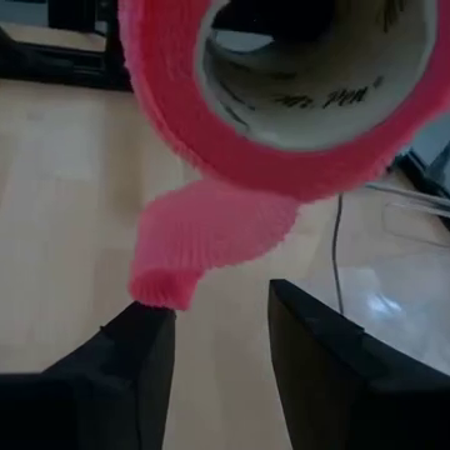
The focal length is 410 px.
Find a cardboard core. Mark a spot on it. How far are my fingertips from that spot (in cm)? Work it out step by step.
Where the fingertips would meet: at (217, 295), depth ≈ 10.9 cm
Cardboard core: at (301, 94), depth ≈ 7.6 cm
Forward = object depth - fingertip depth = 7.6 - 10.9 = -3.3 cm
Right of the fingertips ≈ 1.3 cm
Down from the fingertips ≈ -4.4 cm
Straight-line distance = √(forward² + right² + down²) = √((-3.3)² + 1.3² + (-4.4)²) = 5.7 cm
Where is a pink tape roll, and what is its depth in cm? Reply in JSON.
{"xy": [290, 129], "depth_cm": 6.8}
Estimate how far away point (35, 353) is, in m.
0.269
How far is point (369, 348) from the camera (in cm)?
6.8
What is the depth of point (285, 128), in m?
0.068
